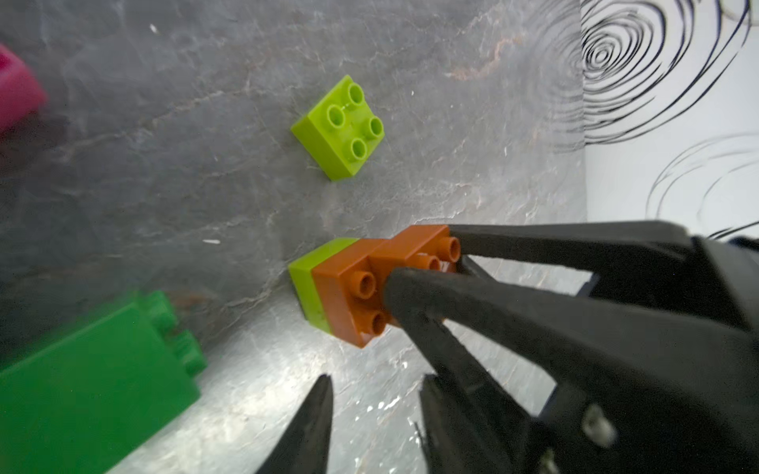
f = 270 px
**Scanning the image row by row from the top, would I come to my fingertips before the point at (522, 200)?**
no

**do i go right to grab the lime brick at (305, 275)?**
no

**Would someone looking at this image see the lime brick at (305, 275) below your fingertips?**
no

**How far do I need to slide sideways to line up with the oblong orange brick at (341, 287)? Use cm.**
1.3cm to the left

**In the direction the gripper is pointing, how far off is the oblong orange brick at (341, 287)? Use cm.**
1.8cm

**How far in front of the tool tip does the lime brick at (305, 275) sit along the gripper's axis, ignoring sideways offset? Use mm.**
33mm

